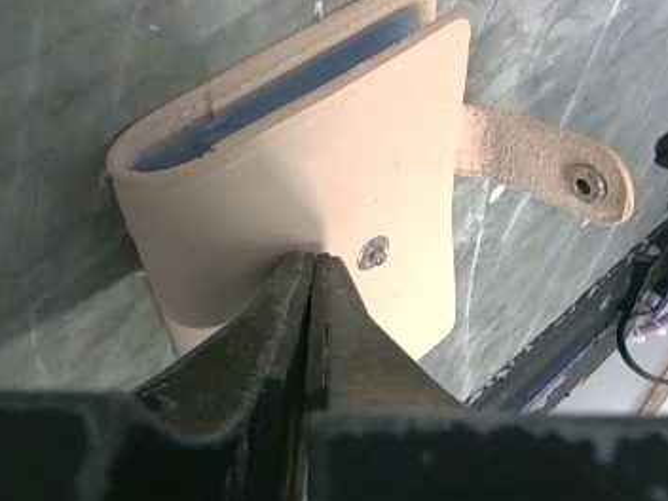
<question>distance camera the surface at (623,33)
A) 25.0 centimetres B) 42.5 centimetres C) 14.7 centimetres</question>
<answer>A</answer>
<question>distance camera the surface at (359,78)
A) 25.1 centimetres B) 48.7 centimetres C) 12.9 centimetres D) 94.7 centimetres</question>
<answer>C</answer>
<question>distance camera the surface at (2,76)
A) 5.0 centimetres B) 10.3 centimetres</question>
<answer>B</answer>
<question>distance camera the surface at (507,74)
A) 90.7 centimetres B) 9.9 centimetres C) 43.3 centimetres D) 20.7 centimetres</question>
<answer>D</answer>
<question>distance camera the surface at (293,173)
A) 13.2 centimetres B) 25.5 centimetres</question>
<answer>A</answer>
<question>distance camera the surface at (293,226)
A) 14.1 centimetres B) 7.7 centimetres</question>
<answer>A</answer>
